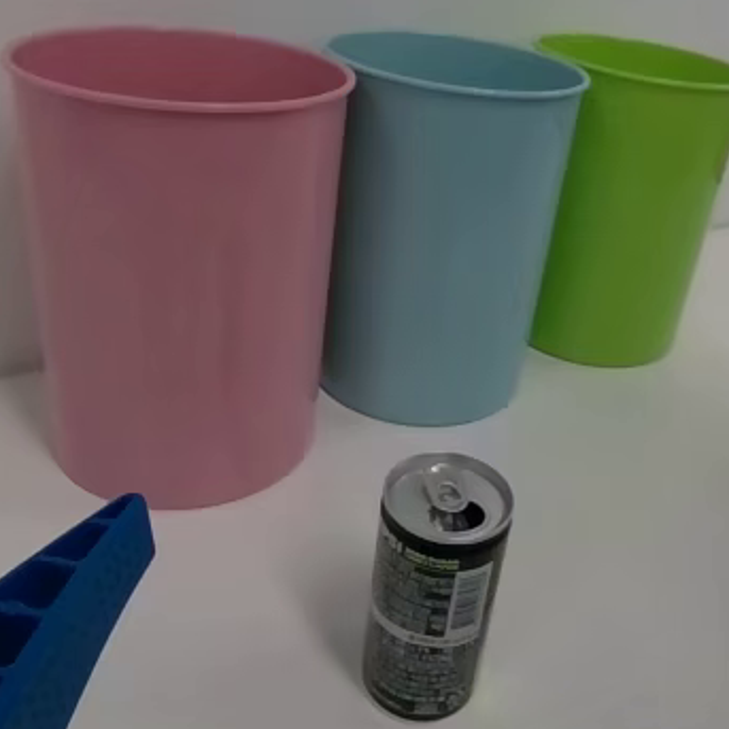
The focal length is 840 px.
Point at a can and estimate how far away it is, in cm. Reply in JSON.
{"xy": [441, 549], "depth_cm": 31.1}
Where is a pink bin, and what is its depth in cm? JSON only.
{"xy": [181, 232], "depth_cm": 37.9}
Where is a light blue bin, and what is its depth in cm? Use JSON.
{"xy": [451, 183], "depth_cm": 47.0}
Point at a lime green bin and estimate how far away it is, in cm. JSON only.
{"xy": [649, 156], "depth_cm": 56.8}
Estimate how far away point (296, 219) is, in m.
0.41
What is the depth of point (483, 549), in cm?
31.5
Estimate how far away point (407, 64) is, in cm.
57.7
